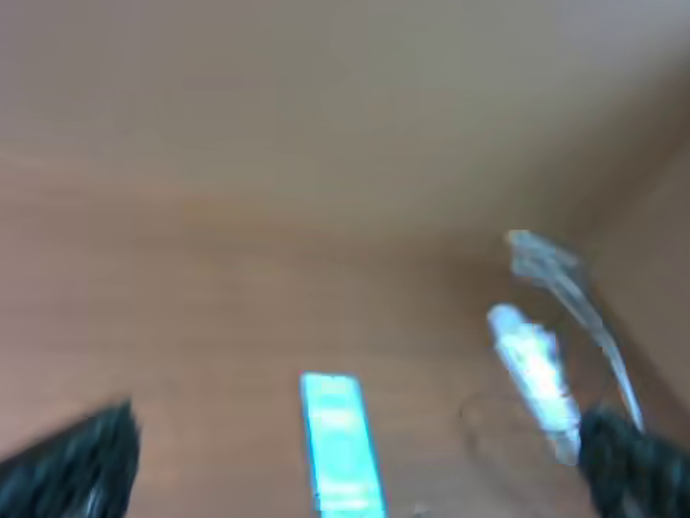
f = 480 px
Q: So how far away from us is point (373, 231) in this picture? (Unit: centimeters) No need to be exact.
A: 82 cm
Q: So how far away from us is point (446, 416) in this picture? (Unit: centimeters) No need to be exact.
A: 58 cm
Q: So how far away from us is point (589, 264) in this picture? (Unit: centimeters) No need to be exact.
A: 105 cm
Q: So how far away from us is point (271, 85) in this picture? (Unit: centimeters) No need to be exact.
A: 61 cm
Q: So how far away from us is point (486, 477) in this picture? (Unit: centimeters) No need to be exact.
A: 54 cm
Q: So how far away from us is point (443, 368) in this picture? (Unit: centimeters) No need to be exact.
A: 65 cm
